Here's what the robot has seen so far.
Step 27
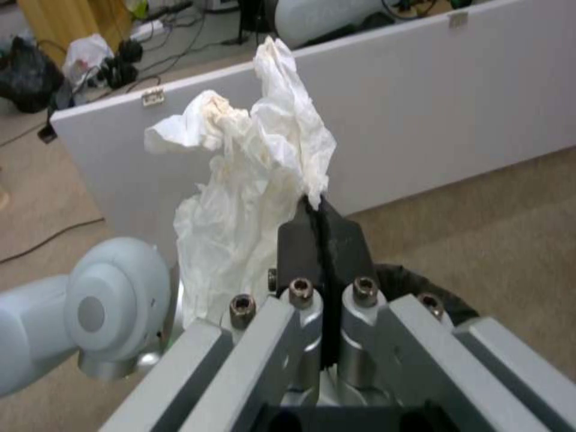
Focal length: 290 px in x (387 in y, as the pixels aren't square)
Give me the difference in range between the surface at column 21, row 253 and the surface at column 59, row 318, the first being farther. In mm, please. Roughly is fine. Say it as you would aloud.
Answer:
Seven hundred fifty-four millimetres
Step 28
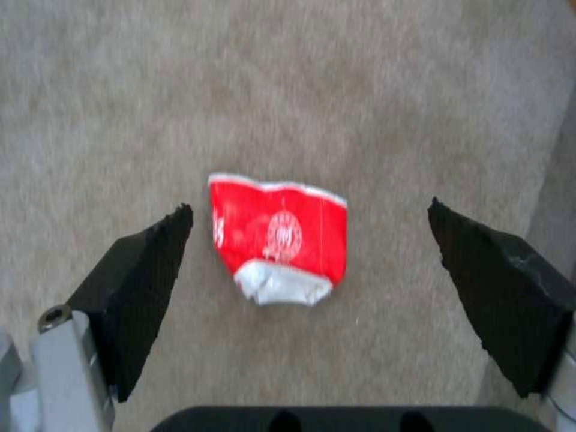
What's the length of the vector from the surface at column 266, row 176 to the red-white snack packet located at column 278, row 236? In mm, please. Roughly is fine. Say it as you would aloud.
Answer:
Fifty-six millimetres
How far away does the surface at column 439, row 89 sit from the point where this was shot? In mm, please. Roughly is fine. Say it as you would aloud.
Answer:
Four hundred forty-four millimetres
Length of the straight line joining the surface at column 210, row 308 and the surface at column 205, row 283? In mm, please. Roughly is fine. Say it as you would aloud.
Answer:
Twenty millimetres
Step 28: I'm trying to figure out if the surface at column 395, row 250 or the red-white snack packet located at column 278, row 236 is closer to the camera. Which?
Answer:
The red-white snack packet located at column 278, row 236
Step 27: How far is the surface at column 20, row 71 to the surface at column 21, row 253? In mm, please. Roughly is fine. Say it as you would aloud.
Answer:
One thousand six millimetres
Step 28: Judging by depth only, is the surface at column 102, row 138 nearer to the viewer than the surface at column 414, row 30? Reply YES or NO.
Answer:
YES
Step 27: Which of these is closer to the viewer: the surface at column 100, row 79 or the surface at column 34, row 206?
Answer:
The surface at column 34, row 206
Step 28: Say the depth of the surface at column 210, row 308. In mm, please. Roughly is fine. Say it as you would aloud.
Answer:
Two hundred ninety-three millimetres
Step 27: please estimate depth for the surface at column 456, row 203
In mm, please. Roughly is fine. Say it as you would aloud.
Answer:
Nine hundred five millimetres
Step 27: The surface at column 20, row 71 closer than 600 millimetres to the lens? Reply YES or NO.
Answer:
NO
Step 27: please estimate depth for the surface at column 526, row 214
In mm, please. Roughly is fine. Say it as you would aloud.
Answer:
Eight hundred fifty-two millimetres
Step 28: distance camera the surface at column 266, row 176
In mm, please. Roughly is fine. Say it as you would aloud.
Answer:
Three hundred thirty millimetres
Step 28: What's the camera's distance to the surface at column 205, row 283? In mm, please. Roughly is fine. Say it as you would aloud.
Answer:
Two hundred ninety-four millimetres
